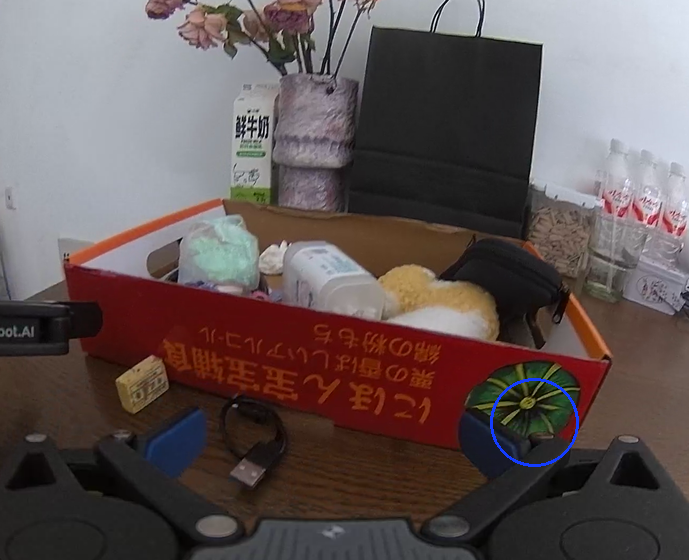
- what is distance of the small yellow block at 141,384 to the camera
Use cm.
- about 19.7 cm
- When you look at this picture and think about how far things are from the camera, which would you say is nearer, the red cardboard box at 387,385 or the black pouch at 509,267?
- the red cardboard box
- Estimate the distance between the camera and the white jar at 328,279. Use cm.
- about 23.3 cm
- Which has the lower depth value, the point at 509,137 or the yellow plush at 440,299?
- the yellow plush at 440,299
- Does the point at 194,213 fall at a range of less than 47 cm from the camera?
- yes
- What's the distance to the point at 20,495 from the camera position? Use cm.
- about 4.6 cm
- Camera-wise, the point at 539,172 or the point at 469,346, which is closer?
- the point at 469,346
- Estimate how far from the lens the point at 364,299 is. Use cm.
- about 23.5 cm
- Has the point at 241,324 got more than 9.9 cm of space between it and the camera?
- yes
